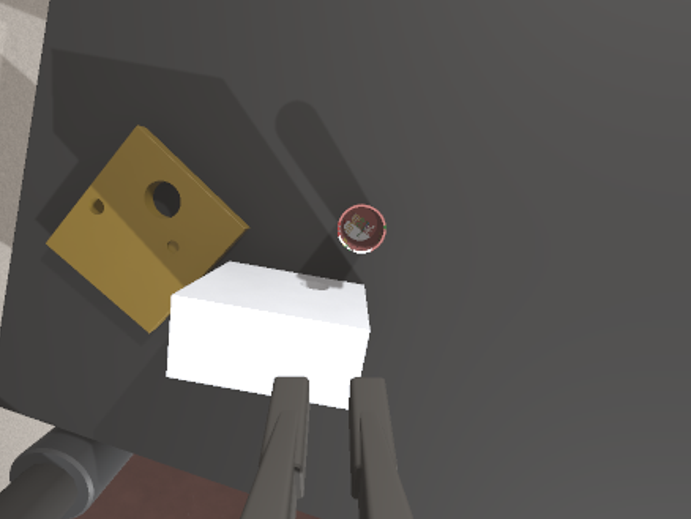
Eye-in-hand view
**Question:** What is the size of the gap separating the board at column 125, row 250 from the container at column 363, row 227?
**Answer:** About 81 millimetres.

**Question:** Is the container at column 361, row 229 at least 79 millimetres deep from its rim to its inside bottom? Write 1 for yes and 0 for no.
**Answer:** 0

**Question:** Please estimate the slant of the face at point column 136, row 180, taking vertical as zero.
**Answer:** About 90°.

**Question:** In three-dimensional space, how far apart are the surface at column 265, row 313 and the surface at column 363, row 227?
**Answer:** About 128 millimetres.

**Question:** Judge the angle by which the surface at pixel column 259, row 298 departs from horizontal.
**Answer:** About 90°.

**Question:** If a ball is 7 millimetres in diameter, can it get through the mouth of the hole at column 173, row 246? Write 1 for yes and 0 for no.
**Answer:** 1

